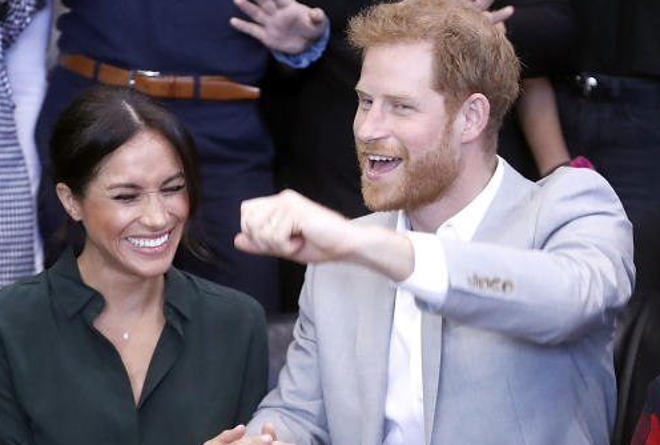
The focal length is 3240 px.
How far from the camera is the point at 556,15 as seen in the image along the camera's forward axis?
25.5ft

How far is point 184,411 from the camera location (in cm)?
647

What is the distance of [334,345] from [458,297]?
30.5 inches

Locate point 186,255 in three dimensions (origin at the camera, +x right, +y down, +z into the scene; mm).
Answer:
(-340, 77, 7690)

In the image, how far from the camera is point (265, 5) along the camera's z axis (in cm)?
766

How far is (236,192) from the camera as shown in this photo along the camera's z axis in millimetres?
7732

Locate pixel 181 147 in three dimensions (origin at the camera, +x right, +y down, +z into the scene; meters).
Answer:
(-0.31, -0.16, 6.71)

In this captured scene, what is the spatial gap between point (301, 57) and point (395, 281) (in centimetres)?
254

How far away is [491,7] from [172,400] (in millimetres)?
1749

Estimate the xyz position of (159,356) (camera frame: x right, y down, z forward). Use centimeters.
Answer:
(-34, 27, 650)

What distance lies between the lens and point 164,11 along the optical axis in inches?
300

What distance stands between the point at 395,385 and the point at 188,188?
35.4 inches

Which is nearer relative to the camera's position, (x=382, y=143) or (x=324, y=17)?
(x=382, y=143)

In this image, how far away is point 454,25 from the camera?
6.13 meters

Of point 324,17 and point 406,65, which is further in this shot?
point 324,17

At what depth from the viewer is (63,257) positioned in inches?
263

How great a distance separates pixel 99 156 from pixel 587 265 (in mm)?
1287

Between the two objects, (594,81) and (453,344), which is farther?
(594,81)

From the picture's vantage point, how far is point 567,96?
810 cm

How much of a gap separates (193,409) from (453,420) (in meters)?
0.78

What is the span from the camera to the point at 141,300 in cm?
665
